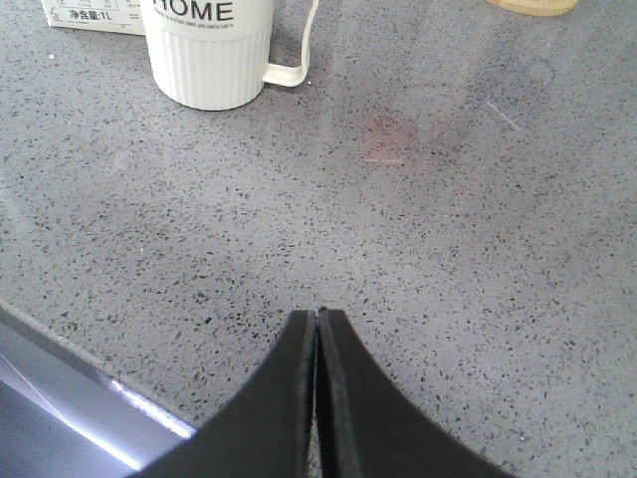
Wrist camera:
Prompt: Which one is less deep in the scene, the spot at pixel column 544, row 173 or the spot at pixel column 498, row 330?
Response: spot at pixel column 498, row 330

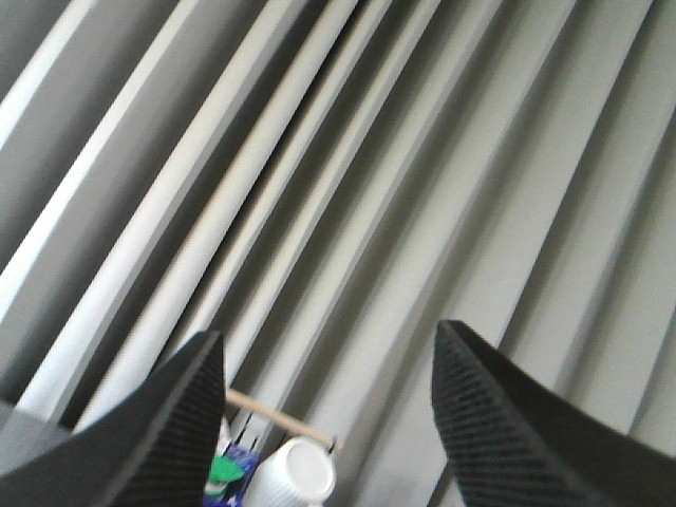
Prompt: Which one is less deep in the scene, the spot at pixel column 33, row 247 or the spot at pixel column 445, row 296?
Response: spot at pixel column 33, row 247

